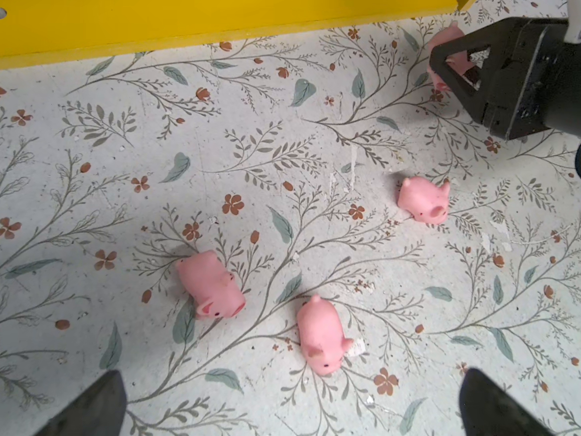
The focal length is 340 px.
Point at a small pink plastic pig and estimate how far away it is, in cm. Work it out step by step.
Pixel: (212, 289)
Endpoints: (191, 295), (233, 276)
Size in pixels = √((233 - 191)² + (295 - 276)²) = 46 px
Real size ≈ 2.8 cm
Depth = focal length × real size / size in pixels = 340 × 2.8 / 46 = 20.7 cm
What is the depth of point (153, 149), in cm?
25.9
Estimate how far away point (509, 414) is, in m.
0.076
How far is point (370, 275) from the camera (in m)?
0.274
